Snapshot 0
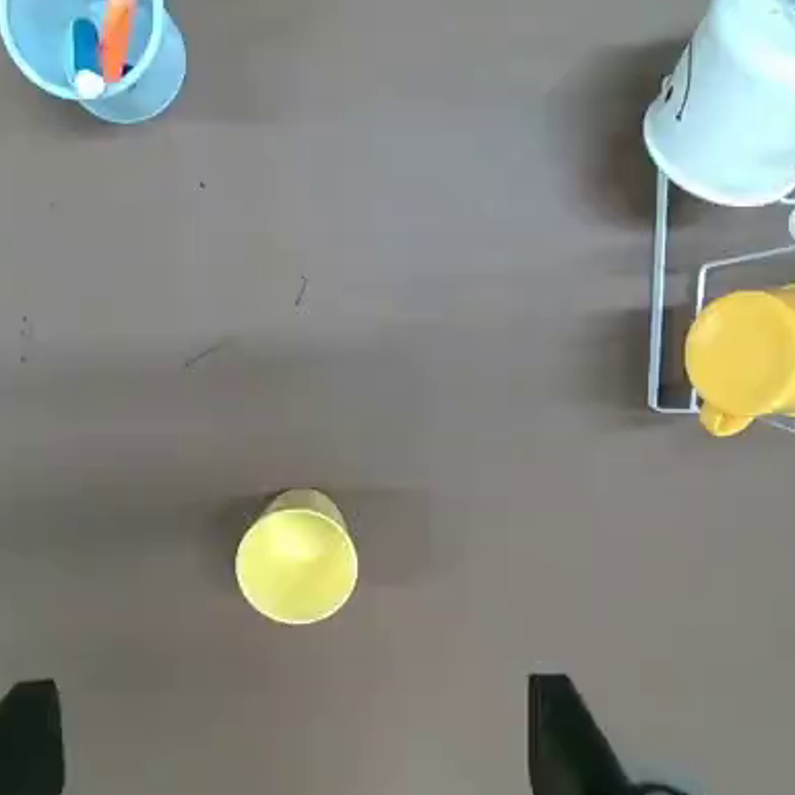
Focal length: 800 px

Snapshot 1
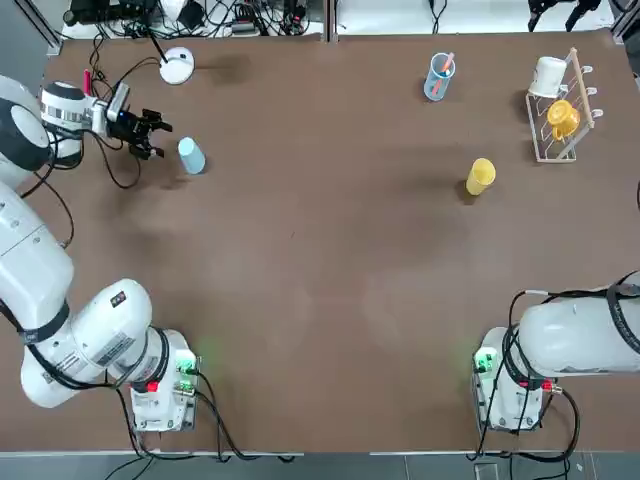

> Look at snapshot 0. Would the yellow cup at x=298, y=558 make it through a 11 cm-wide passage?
Yes.
